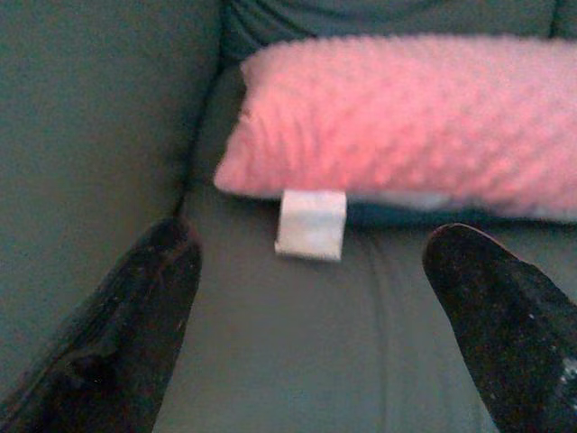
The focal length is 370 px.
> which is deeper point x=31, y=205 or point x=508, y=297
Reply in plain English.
Point x=31, y=205 is farther.
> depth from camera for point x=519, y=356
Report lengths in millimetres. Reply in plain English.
66 mm, roughly.
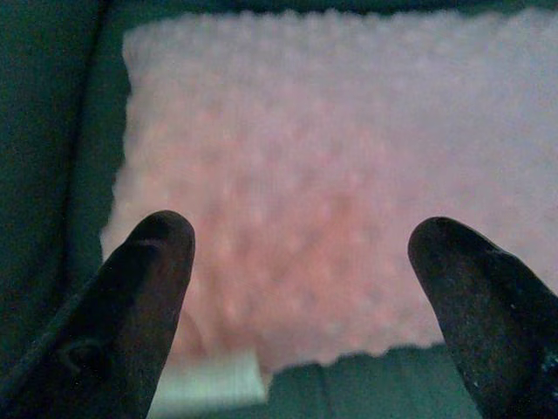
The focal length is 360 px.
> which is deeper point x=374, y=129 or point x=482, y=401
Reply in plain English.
Point x=374, y=129 is farther.
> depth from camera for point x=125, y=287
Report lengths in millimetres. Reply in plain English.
67 mm, roughly.
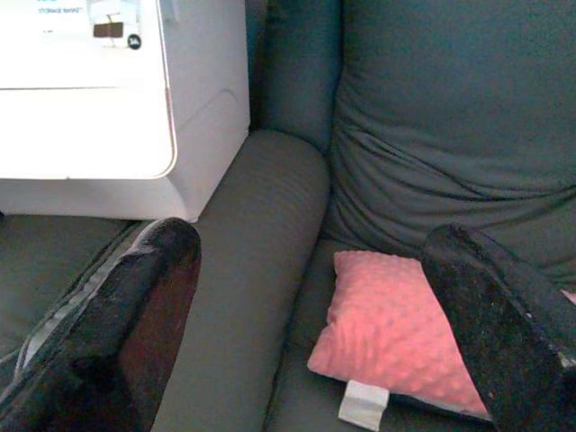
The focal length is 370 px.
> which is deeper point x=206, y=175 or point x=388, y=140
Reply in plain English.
Point x=388, y=140 is farther.
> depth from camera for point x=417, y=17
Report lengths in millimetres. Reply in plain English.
529 mm, roughly.
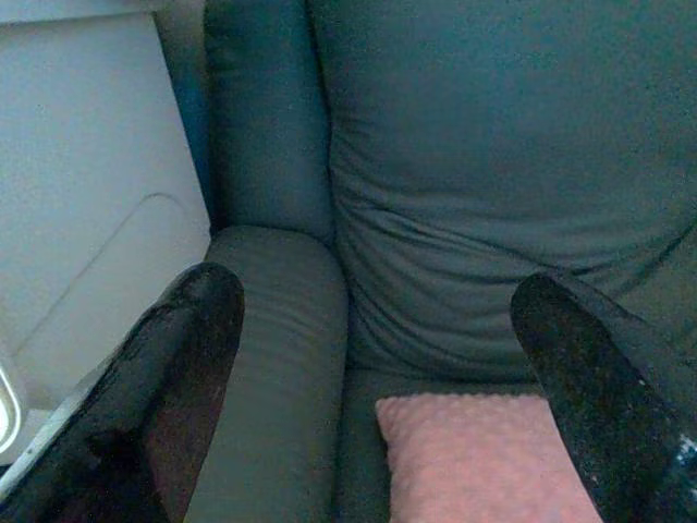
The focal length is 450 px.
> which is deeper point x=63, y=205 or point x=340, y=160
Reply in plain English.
Point x=340, y=160 is farther.
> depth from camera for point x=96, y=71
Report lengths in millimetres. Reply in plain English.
281 mm, roughly.
